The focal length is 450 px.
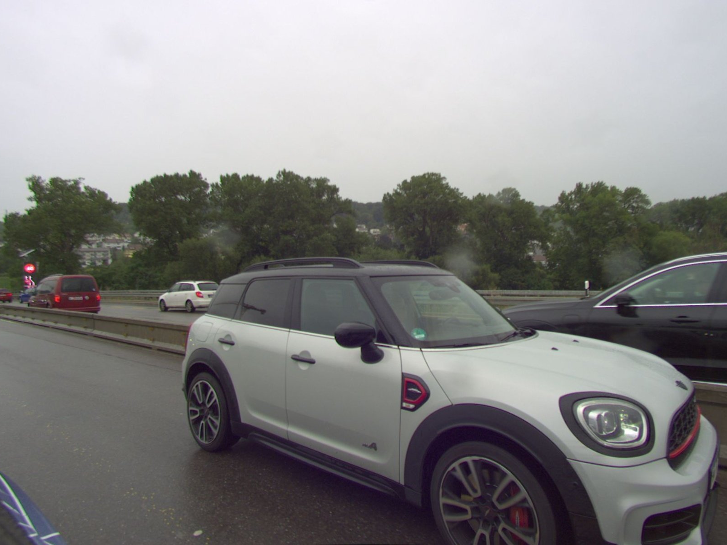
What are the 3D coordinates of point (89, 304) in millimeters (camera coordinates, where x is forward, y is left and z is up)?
(18032, 10702, -1244)

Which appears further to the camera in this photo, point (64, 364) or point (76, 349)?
point (76, 349)

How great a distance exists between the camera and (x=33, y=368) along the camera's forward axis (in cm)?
805

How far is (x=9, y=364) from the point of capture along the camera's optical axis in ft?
27.8

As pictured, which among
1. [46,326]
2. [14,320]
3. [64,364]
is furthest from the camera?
[14,320]

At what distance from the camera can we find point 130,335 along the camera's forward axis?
10722 mm

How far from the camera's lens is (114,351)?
32.5ft

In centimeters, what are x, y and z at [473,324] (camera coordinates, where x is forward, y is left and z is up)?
(386, -95, -44)

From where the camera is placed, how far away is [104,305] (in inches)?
726

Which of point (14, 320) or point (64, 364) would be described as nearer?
point (64, 364)

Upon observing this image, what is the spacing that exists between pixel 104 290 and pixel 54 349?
9.11m

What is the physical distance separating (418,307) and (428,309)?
0.09 meters

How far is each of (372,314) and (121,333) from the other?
8.85m

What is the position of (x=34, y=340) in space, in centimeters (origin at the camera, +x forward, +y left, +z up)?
(1244, 885, -178)

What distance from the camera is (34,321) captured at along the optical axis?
1695cm

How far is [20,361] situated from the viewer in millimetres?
8832

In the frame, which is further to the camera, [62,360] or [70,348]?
[70,348]

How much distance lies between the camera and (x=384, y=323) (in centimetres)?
473

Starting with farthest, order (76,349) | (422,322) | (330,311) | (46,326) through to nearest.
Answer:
(46,326), (76,349), (330,311), (422,322)

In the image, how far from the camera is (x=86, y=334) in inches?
502

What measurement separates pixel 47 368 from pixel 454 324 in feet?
24.9

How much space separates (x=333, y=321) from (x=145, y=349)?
7.08 m

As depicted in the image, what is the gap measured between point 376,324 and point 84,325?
11.7 metres
